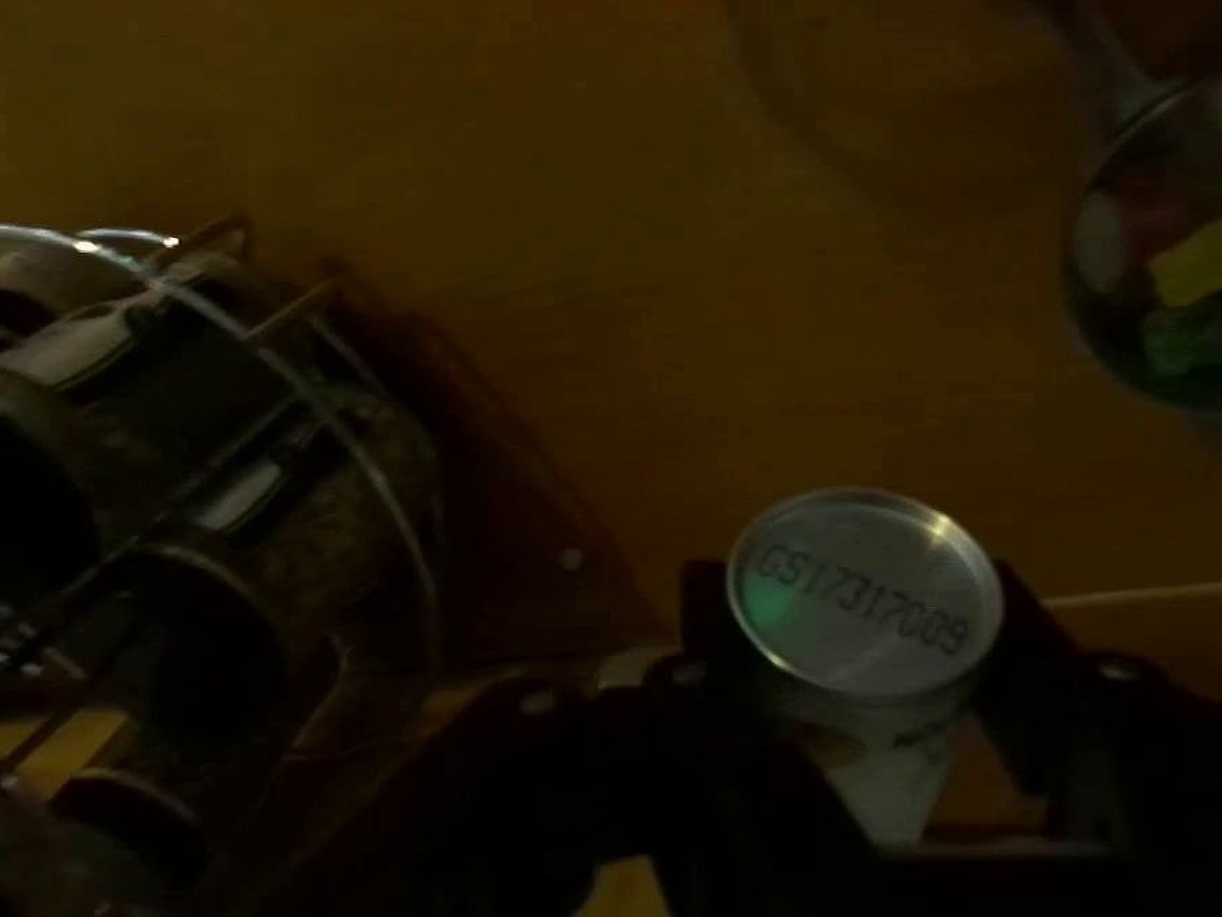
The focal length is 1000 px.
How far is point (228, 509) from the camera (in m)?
0.209
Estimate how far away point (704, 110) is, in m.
0.208
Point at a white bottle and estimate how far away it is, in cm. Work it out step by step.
Location: (889, 786)
Edge pixels: (730, 613), (969, 698)
Apparent size = √((969 − 730)² + (698 − 613)²) = 254 px
Physical size ≈ 3.5 cm
Depth = focal length × physical size / apparent size = 1000 × 3.5 / 254 = 13.8 cm
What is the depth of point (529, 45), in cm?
21.2
